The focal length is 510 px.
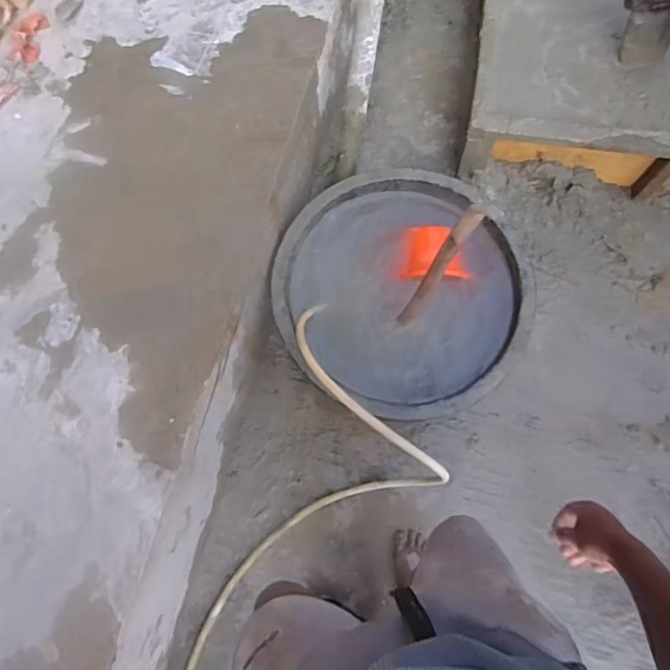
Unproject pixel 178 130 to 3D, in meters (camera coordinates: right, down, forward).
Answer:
(-0.416, -0.552, 1.290)

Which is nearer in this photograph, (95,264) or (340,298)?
(95,264)

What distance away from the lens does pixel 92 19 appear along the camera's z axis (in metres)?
1.371

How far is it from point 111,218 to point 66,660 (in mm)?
881

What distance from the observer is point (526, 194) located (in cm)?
159.8

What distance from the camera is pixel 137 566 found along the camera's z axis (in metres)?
1.055

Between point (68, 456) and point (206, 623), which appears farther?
point (206, 623)

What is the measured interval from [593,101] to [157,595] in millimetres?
1660

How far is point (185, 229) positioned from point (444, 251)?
2.064 ft

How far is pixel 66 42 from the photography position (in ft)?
4.444

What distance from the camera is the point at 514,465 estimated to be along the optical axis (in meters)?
1.495

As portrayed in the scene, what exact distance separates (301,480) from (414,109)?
4.247 ft

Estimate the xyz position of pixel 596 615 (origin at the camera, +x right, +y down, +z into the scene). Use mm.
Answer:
(635, 658, 1364)

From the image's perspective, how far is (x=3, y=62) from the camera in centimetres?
131.2

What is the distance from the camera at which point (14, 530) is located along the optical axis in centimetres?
108.1

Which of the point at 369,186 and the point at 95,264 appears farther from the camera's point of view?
the point at 369,186

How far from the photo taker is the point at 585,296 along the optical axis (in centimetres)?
155.6

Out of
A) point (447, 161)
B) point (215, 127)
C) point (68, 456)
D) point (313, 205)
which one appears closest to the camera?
point (68, 456)

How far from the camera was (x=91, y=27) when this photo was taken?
53.66 inches

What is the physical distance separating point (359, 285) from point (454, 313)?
0.262 meters

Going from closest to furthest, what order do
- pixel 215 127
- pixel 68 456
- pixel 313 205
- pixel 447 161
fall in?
1. pixel 68 456
2. pixel 215 127
3. pixel 313 205
4. pixel 447 161

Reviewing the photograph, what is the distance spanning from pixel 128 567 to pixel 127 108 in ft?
3.617

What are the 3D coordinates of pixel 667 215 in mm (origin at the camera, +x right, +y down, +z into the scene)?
(1026, -379, 1537)
